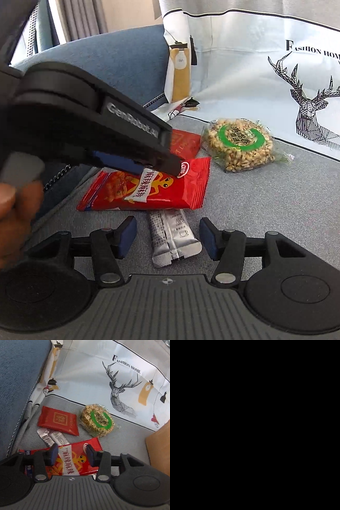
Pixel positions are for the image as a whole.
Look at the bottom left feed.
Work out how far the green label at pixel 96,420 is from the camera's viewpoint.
0.221 meters

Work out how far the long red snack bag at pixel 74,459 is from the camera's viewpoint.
0.155 meters

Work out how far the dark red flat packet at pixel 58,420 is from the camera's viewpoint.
0.204 meters

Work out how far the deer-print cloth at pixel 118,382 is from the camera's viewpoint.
0.348 meters

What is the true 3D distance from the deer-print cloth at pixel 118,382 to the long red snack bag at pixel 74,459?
0.324 meters

